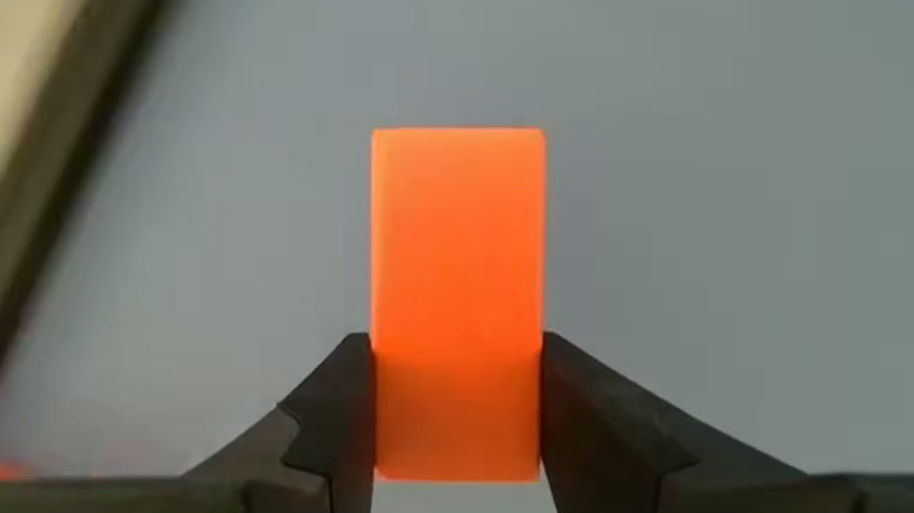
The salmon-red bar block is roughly 29 millimetres across.
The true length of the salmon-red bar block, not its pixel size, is 60 millimetres.
